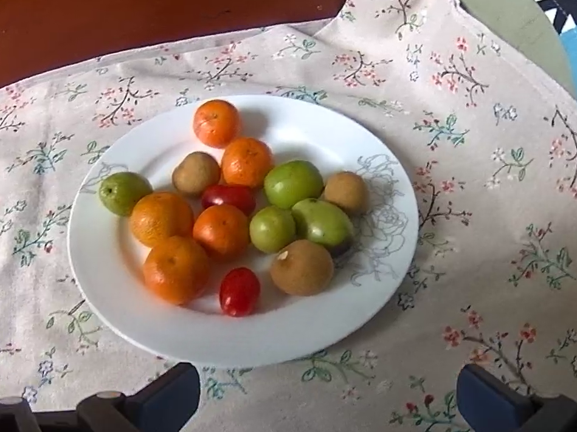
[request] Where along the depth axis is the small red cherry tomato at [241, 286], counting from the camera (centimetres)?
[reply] 21.4
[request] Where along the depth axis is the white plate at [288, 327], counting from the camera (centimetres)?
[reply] 21.4
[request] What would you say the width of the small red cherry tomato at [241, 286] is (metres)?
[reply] 0.019
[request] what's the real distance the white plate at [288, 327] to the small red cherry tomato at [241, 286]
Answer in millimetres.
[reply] 30
